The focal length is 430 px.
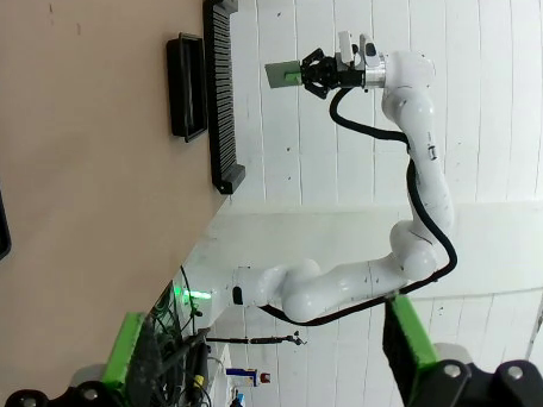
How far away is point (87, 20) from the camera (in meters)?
0.422

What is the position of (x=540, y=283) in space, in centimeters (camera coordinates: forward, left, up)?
(216.2, -157.1, -49.4)

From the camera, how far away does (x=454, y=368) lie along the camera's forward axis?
108 mm

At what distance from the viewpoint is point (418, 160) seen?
3.060 feet

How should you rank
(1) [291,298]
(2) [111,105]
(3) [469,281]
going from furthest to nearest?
(3) [469,281] > (1) [291,298] > (2) [111,105]

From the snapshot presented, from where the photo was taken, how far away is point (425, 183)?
3.092 feet

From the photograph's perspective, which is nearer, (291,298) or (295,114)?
(291,298)

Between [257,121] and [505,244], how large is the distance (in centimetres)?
149.3

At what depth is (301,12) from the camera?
1944 mm

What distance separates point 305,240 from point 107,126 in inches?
71.84

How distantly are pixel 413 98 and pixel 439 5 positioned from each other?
129.1 cm

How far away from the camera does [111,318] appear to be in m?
0.493

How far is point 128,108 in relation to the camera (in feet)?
1.781

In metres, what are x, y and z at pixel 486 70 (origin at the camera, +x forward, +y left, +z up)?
(1.892, -1.073, 0.653)

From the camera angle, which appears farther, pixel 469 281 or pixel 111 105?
pixel 469 281

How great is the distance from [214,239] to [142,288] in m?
1.725

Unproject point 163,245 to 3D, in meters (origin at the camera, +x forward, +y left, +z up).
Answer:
(0.682, 0.175, -0.069)

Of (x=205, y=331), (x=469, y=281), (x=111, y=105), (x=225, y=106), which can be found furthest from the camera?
(x=469, y=281)

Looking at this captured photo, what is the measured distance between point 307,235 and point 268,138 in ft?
1.772

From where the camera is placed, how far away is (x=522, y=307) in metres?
2.247

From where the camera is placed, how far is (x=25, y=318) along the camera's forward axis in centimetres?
32.7

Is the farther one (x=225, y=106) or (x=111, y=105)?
(x=225, y=106)

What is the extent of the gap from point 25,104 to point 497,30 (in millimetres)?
2166
